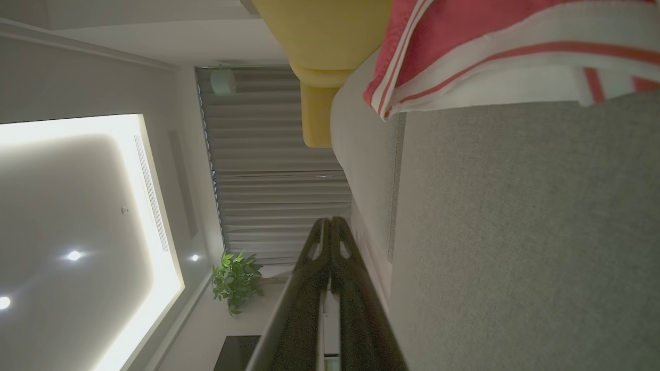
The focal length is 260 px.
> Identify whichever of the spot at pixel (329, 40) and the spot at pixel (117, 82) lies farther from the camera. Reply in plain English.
As for the spot at pixel (329, 40) and the spot at pixel (117, 82), the farther away is the spot at pixel (117, 82).
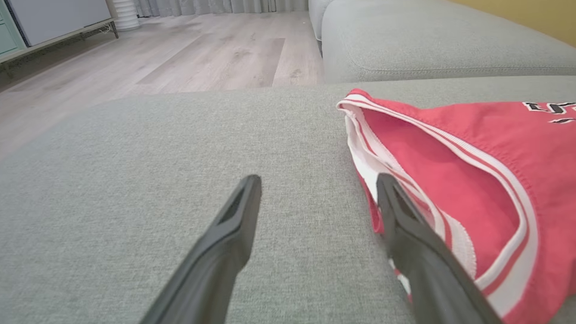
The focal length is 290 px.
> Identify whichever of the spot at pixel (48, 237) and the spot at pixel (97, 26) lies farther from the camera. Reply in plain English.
As for the spot at pixel (48, 237) and the spot at pixel (97, 26), the farther away is the spot at pixel (97, 26).
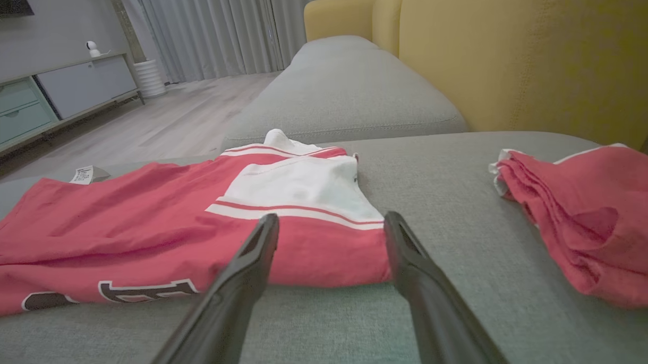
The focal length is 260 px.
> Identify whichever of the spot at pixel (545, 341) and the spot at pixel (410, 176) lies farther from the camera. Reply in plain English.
As for the spot at pixel (545, 341) and the spot at pixel (410, 176), the farther away is the spot at pixel (410, 176).
